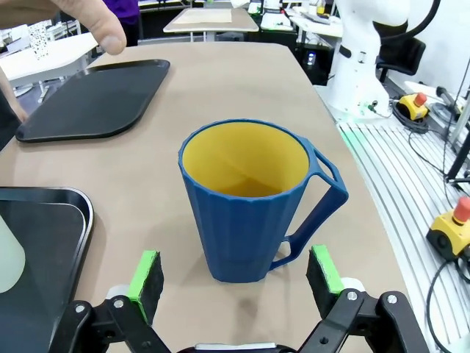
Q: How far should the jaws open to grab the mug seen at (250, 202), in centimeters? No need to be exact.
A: Just about 10 cm.
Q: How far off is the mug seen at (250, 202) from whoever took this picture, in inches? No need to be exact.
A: Estimated at 5 in.
